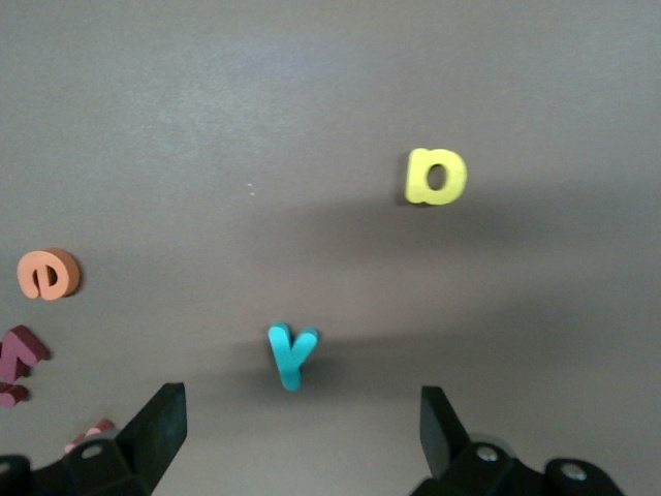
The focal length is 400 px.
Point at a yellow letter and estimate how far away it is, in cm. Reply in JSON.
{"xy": [423, 159], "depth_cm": 17.5}
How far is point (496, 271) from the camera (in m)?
0.19
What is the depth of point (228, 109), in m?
0.18
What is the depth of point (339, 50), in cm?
17.4
